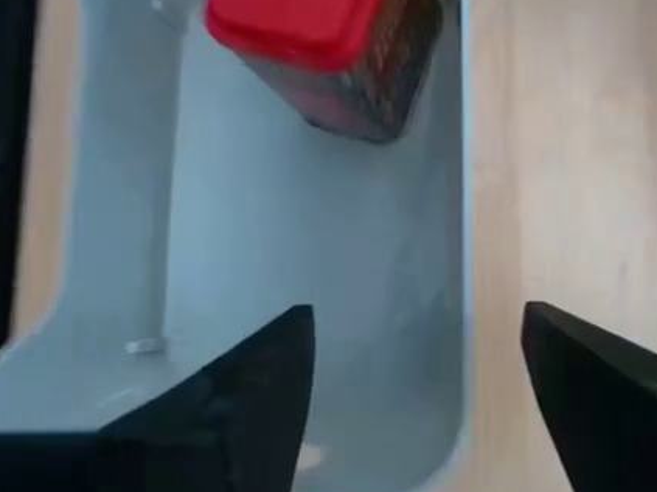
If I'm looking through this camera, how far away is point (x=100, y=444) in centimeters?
Roughly 3.8 cm
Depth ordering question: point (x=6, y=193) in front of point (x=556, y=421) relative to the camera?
No
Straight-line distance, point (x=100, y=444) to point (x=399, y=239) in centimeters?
Roughly 17.3 cm
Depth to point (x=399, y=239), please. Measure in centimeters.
Roughly 20.5 cm
